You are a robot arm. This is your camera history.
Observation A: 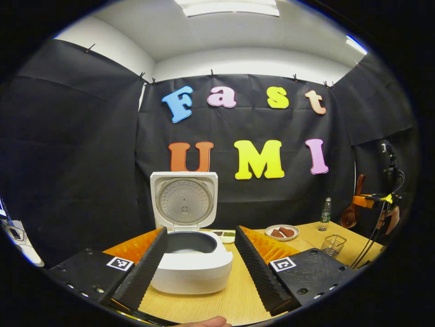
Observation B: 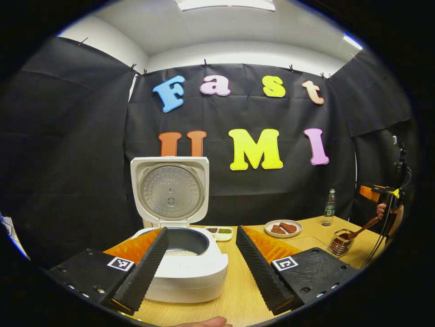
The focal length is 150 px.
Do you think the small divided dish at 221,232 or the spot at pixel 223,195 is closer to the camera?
the small divided dish at 221,232
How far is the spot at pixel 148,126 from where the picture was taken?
approx. 35.7 inches
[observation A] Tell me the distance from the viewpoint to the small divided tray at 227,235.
approx. 27.5 inches
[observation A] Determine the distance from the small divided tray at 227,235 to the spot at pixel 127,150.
approx. 35.4 inches
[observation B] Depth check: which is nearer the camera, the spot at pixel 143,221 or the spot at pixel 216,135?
the spot at pixel 143,221
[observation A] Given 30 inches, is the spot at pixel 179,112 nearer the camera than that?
no
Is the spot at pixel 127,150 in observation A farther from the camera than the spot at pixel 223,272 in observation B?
yes
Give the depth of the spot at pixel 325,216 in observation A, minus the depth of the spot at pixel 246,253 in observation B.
18.7 inches
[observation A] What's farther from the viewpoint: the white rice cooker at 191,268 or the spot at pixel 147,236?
the white rice cooker at 191,268
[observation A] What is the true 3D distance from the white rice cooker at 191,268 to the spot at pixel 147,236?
approx. 7.7 inches
